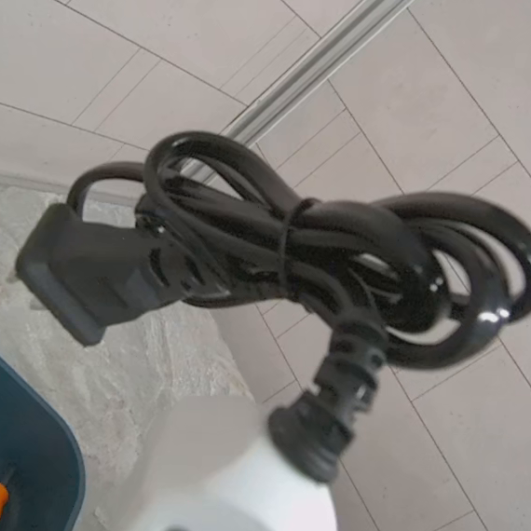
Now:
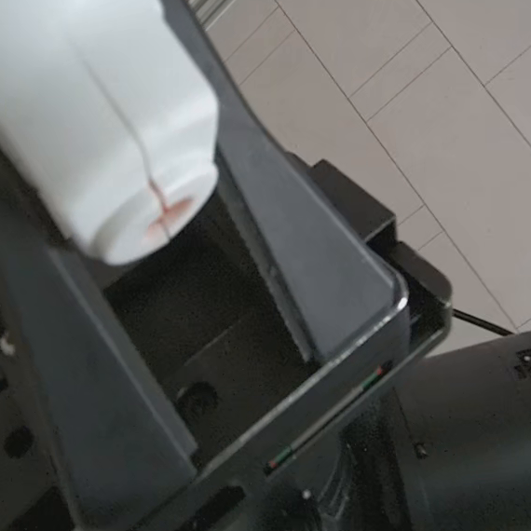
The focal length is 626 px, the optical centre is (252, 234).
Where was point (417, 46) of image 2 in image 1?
[483, 157]
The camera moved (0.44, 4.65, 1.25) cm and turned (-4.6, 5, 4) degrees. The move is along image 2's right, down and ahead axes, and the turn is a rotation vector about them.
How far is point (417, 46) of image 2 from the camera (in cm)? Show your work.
Same point in image 1: (483, 157)
Lens distortion: small, but non-square pixels can throw off triangulation
Depth ≈ 74.3 cm
